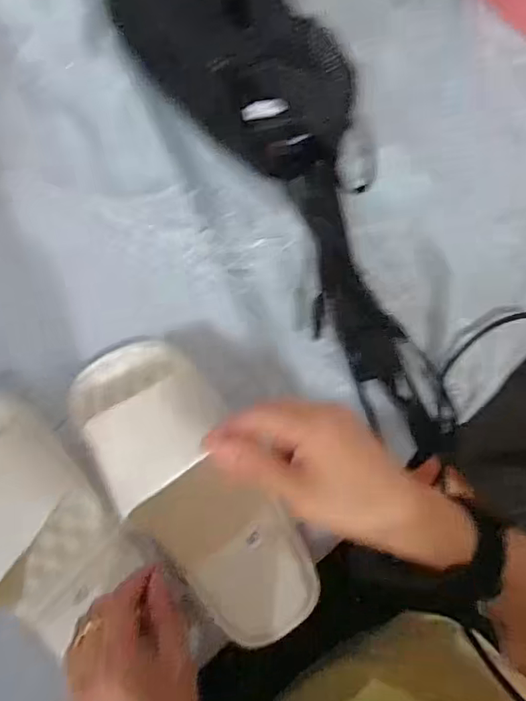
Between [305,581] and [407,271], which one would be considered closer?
[305,581]

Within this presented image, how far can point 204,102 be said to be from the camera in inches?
17.98

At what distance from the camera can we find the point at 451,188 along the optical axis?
0.452 metres

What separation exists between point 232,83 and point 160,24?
117 millimetres

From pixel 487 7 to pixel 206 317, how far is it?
1.274 ft

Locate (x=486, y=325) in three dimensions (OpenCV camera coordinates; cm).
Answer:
(17.4, -1.9, 41.6)

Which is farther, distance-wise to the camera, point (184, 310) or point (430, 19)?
point (430, 19)

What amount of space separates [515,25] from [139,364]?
1.491ft

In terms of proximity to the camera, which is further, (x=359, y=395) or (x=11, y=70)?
(x=11, y=70)

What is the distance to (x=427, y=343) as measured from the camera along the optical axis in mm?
409

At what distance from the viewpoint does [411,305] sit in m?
0.422

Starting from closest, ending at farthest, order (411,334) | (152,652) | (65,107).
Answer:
(152,652) < (411,334) < (65,107)

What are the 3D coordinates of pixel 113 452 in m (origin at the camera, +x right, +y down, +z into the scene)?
(-0.101, 0.069, 0.363)

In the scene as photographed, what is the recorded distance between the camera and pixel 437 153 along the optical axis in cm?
45.7

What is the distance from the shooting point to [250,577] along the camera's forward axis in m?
0.373

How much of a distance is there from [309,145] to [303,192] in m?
0.036

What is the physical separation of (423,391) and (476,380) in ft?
0.145

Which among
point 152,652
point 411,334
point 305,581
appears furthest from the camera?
point 411,334

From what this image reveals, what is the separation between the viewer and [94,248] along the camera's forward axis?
1.421 ft

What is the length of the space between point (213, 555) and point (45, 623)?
0.397ft

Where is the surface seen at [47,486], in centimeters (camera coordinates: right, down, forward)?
(-15.7, 9.9, 38.7)

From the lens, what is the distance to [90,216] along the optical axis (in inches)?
17.29

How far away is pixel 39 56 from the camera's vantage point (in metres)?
0.466
